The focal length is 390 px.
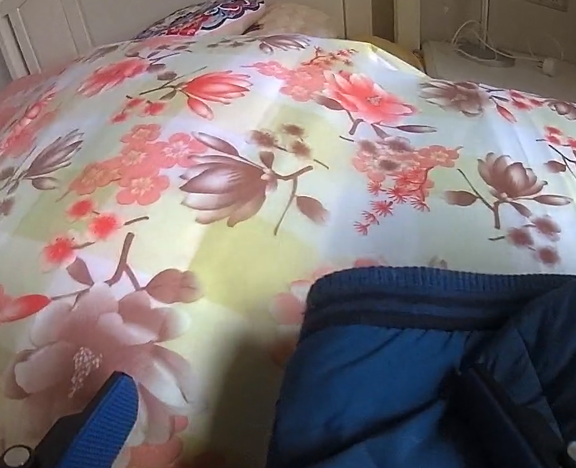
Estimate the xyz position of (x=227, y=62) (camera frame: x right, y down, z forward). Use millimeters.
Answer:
(-52, -148, 308)

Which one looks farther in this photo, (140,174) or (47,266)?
(140,174)

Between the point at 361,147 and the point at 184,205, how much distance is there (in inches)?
5.52

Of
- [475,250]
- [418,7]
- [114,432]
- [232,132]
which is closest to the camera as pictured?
[114,432]

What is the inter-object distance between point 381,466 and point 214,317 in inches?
3.91

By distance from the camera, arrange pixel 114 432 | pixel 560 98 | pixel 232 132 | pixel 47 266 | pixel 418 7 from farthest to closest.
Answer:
pixel 418 7 > pixel 560 98 > pixel 232 132 > pixel 47 266 > pixel 114 432

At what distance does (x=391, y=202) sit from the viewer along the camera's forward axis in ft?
0.774

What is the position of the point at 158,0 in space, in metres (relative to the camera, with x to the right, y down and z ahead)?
(-0.401, -0.734, 0.997)

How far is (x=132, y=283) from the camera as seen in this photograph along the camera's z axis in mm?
163

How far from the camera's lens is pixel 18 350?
0.450 feet

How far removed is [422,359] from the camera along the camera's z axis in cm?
11.1

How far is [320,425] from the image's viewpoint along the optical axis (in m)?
0.097

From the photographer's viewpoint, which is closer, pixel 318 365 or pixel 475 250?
pixel 318 365

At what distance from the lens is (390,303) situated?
0.118 meters

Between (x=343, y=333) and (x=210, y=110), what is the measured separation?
0.634 feet

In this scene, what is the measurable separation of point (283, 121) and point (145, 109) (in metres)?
0.098

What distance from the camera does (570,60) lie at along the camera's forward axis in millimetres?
831

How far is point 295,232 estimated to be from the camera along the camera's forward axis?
0.206 metres

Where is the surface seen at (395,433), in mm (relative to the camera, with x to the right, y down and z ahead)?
(29, 54, 92)

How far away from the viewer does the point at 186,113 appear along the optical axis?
247 millimetres

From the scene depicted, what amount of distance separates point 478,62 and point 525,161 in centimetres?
72.2

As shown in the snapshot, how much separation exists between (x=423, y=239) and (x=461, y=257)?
24 mm

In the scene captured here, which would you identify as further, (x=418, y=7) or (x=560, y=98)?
(x=418, y=7)
